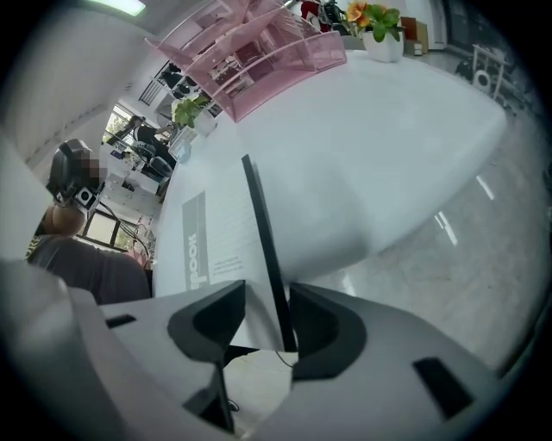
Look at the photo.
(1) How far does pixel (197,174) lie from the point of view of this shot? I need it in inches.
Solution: It's about 10.8 inches away.
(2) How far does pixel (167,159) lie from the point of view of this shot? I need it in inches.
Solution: It's about 65.0 inches away.
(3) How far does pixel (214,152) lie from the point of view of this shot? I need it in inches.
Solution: It's about 10.5 inches away.
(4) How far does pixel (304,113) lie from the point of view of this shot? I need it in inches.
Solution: It's about 6.4 inches away.
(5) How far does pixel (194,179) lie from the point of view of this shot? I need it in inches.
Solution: It's about 10.6 inches away.
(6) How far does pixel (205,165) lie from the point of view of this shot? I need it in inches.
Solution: It's about 10.4 inches away.
